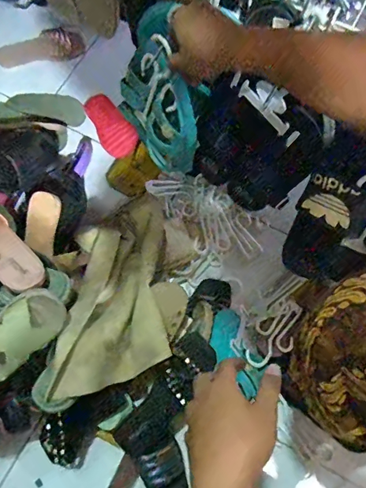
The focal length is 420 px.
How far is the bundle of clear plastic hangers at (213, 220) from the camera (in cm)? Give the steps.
Endpoints: (160, 174), (256, 252)
Real size ≈ 28.0 cm
Apparent size = √((256 − 160)² + (252 − 174)²) = 124 px
Distance = focal length × real size ÷ apparent size = 420 × 28.0 ÷ 124 = 94.8 cm
